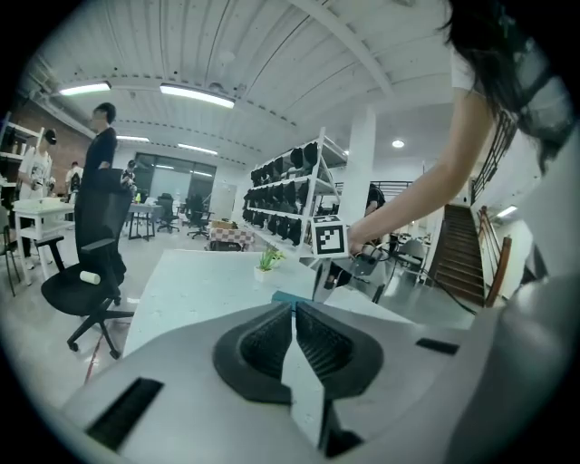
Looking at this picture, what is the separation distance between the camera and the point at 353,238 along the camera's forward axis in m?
0.268

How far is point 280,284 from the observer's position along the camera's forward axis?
0.462 meters

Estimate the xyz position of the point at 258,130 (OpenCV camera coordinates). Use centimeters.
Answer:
(-79.1, -248.4, 284.4)

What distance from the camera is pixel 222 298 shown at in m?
0.312

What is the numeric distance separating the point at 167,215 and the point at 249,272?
429.4 centimetres

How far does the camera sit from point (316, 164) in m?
1.285

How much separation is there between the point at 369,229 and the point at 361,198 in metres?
1.399

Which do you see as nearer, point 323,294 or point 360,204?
point 323,294

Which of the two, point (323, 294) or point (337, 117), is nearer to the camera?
point (323, 294)

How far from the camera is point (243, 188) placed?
488.9cm

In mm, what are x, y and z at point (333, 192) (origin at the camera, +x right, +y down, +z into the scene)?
(525, -490, 1601)

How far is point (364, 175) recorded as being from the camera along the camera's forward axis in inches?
55.31

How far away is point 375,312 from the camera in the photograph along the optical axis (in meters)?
0.361

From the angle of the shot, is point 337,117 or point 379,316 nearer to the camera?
point 379,316

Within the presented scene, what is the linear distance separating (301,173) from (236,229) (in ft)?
4.066

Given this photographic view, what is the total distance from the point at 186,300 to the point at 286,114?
3.083 meters

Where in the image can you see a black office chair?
(91,264)

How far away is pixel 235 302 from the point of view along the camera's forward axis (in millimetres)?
312
